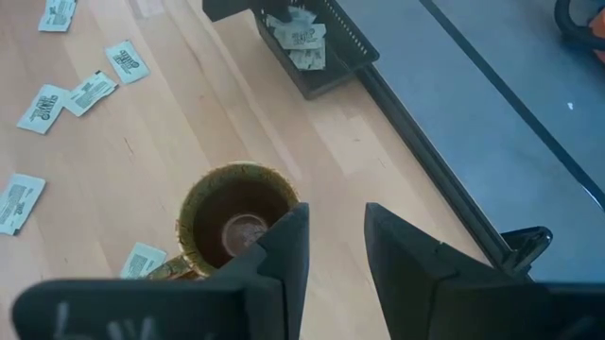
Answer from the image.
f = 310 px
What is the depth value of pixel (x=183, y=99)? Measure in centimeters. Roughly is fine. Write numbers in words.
Forty centimetres.
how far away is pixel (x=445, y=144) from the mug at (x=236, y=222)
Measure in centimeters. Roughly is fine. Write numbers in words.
One hundred thirty-four centimetres.
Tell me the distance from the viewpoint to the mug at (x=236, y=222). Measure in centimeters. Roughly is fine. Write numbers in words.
Thirty-four centimetres.
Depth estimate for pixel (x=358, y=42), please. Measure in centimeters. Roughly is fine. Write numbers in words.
Forty-one centimetres.
